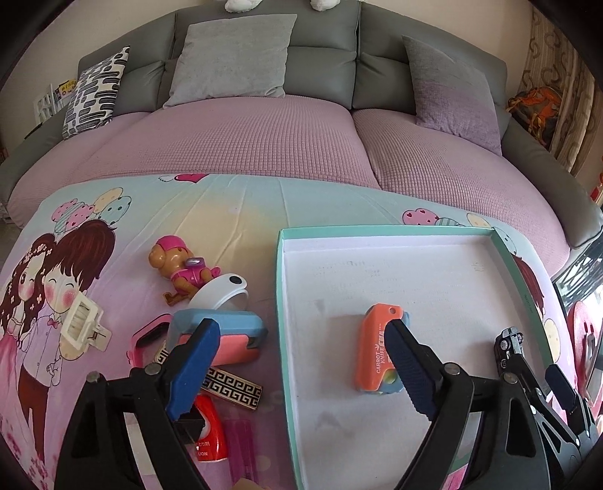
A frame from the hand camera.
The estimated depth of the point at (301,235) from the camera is 8.2 inches.
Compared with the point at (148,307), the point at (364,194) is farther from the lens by 4.6 inches.
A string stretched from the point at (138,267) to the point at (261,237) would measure 5.4 inches.
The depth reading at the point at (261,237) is 9.2 inches.
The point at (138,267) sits 7.8 inches from the camera.
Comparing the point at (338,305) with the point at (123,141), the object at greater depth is the point at (123,141).
